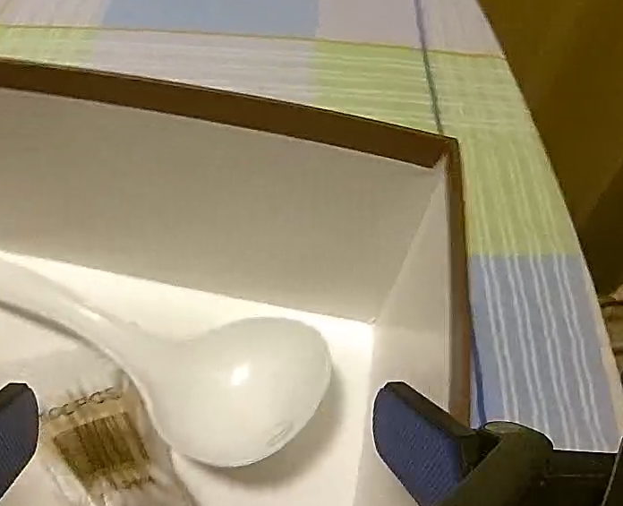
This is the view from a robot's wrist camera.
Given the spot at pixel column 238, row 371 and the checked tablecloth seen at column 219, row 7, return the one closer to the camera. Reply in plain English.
Depth-wise, of the spot at pixel column 238, row 371 and the checked tablecloth seen at column 219, row 7, the nearer is the spot at pixel column 238, row 371.
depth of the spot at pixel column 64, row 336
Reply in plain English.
The picture puts the spot at pixel column 64, row 336 at a depth of 10.7 inches.
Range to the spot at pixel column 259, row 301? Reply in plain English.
The z-distance from the camera to the spot at pixel column 259, row 301 is 11.6 inches.
